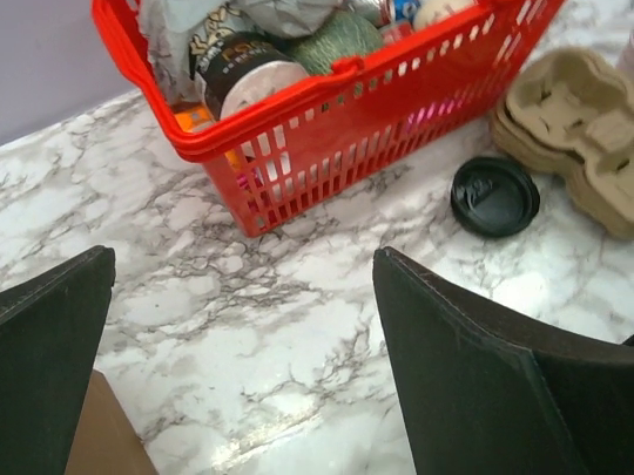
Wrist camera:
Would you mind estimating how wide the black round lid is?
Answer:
9.6 centimetres
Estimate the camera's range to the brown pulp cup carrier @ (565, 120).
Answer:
52.0 centimetres
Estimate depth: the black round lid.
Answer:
52.0 centimetres
